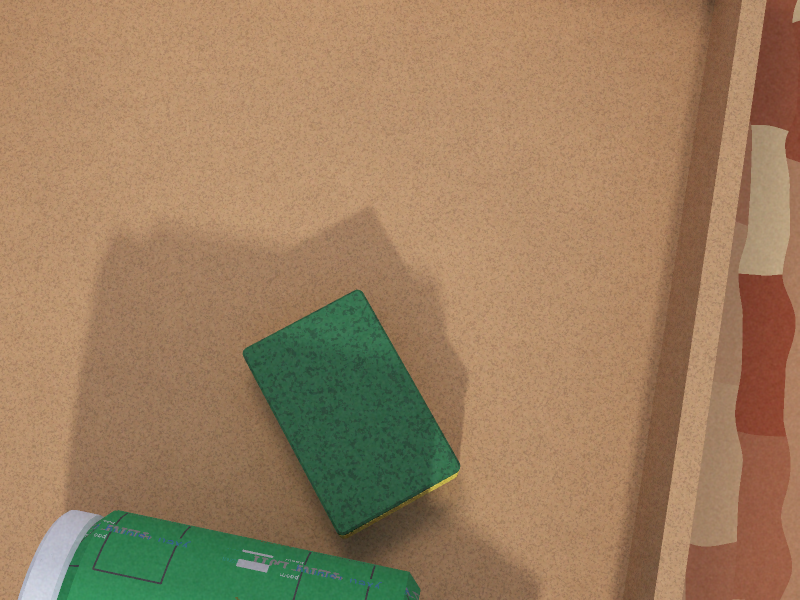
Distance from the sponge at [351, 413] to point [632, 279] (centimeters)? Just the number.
15.3
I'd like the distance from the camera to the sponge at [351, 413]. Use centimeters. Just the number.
54.6
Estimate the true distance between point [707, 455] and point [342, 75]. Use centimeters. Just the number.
25.9
